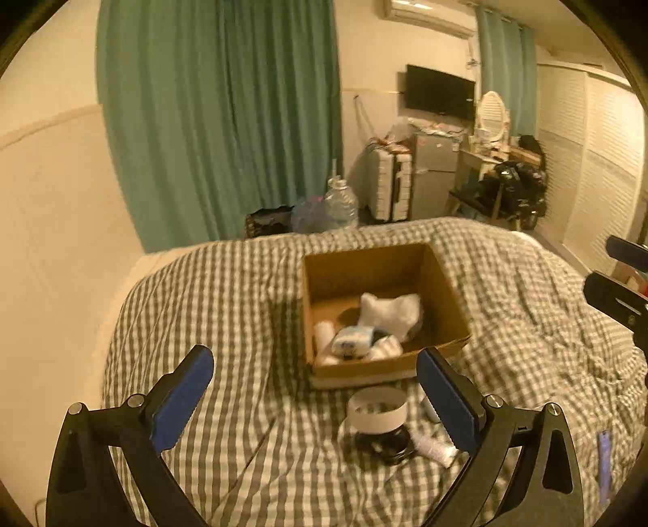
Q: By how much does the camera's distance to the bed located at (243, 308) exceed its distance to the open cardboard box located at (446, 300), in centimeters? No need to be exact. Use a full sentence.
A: From the viewpoint, the bed located at (243, 308) is farther than the open cardboard box located at (446, 300) by approximately 8cm.
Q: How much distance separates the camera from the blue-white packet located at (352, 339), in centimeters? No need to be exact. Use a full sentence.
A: The blue-white packet located at (352, 339) is at a depth of 33cm.
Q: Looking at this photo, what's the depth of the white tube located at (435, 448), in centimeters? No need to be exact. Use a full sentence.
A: The camera is separated from the white tube located at (435, 448) by 25cm.
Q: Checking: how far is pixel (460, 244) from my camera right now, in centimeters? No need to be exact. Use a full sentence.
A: The z-distance from the camera to pixel (460, 244) is 46cm.
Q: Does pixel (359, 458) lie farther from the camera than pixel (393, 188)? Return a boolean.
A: false
